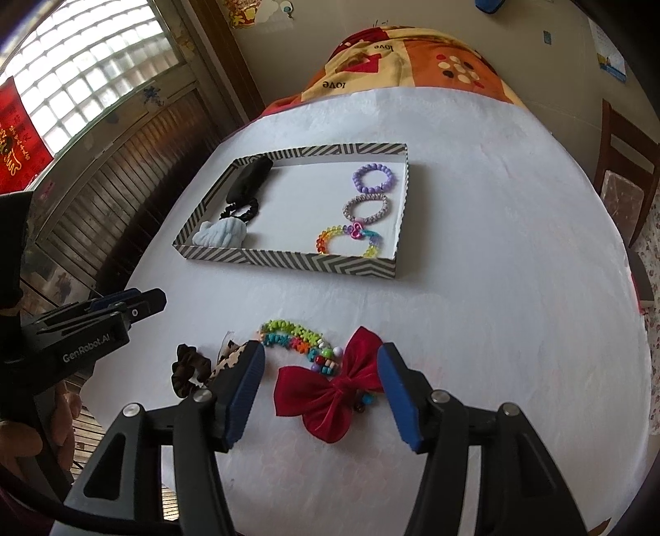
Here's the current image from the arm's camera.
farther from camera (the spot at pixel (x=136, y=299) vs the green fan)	not in frame
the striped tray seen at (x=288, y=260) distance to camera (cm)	28.3
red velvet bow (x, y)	(x=330, y=391)
